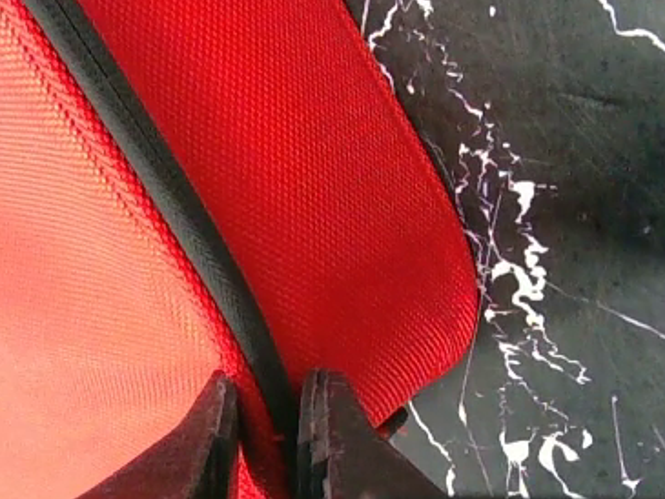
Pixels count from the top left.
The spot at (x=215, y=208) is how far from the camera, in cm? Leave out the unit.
13.6
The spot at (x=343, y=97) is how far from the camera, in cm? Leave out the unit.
15.8
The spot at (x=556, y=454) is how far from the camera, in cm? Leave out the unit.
20.4
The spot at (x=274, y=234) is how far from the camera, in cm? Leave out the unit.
14.2
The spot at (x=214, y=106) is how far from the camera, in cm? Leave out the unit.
13.9
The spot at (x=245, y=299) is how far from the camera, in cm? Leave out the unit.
13.0
